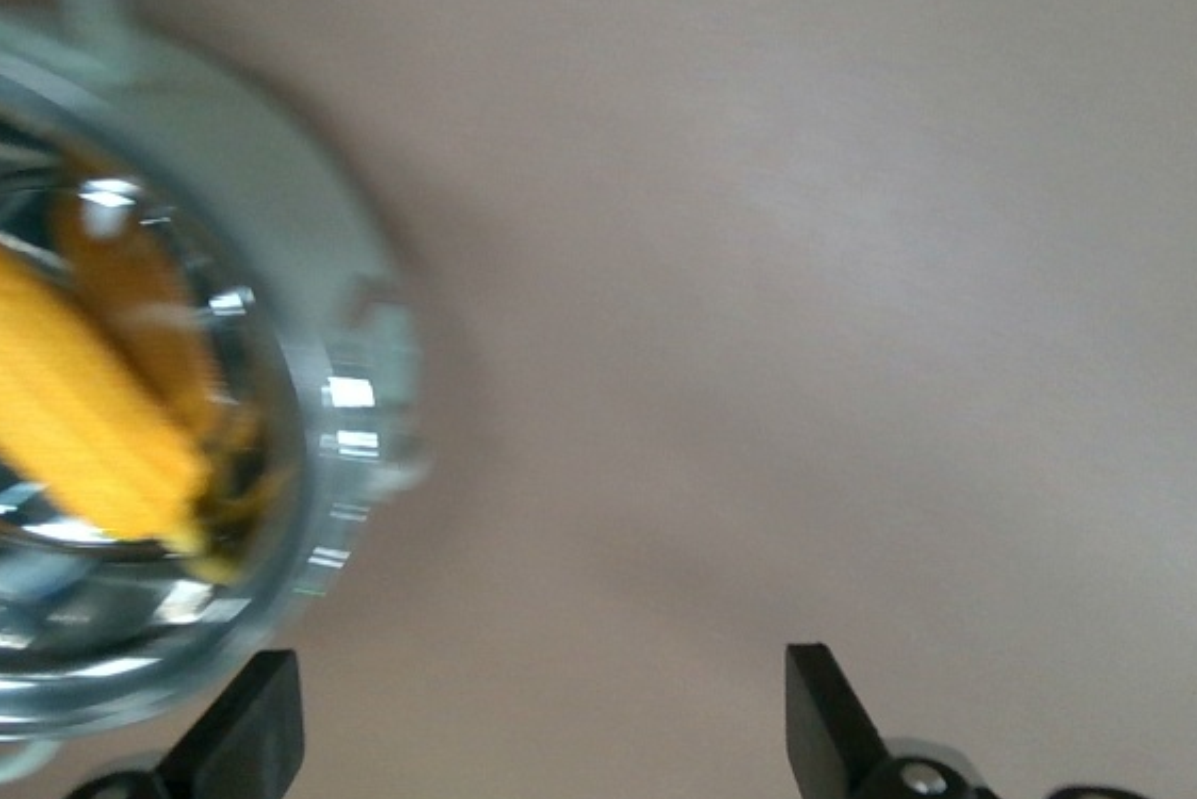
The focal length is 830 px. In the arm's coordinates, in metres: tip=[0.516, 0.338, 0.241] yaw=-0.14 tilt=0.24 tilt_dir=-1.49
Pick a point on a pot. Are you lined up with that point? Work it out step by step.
Pot: pixel (331, 410)
Where the gripper would land: (544, 309)
Error right in the picture ≈ -0.069 m
Error up in the picture ≈ 0.005 m (as if seen from straight overhead; perspective puts the point's pixel below the landing spot)
Picture right, in the arm's axes = (cos(yaw), sin(yaw)) = (cos(-0.14), sin(-0.14)) = (0.990, -0.140)
Picture up, in the arm's axes = (-sin(yaw), cos(yaw)) = (0.140, 0.990)
Move = error right × picture right + error up × picture up = -0.069 × (0.990, -0.140) + 0.005 × (0.140, 0.990) = (-0.068, 0.015) m
New position = tip + move = (0.516, 0.338) + (-0.068, 0.015) = (0.448, 0.353) m
Distance to move = √((-0.068)² + 0.015²) = 0.070 m
Lined up (within 0.02 m)? 0.070 ≥ 0.02, so no
